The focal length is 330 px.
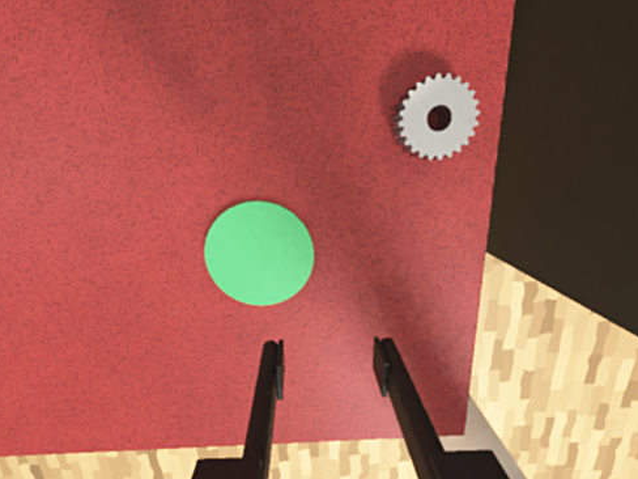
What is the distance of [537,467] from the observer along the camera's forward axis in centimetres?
129.7

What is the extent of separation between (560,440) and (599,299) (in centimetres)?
108.7

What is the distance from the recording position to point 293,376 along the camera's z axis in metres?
0.288

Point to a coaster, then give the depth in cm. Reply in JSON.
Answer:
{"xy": [259, 253], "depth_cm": 25.3}

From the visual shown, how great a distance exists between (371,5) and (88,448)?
443 mm

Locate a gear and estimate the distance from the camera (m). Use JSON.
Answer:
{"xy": [447, 110], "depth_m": 0.220}

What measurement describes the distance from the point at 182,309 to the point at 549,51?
782 mm

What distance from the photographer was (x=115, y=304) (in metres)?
0.262

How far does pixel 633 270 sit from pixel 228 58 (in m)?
0.608

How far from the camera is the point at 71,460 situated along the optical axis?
1.190 meters

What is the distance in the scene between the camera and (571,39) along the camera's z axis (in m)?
0.593

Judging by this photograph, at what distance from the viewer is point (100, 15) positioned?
0.691 feet

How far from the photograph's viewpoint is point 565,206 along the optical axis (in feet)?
2.021

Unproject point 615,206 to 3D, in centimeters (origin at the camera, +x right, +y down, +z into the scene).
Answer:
(44.9, -5.0, 51.9)

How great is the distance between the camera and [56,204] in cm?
24.0

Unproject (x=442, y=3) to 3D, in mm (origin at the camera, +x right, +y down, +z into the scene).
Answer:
(78, -152, 220)
